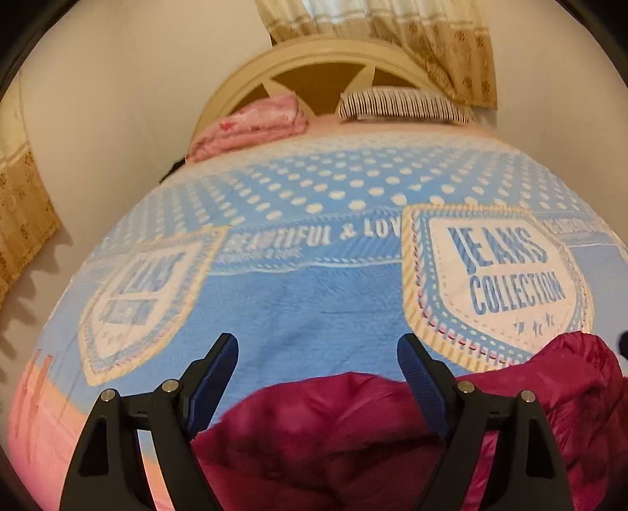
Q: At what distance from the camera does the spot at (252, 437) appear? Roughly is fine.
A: About 14 cm from the camera.
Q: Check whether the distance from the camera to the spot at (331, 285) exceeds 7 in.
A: Yes
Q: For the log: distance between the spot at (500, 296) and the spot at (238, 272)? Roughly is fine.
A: Around 33 cm, point to point.
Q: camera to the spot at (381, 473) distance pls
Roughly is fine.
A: It's 11 cm away.
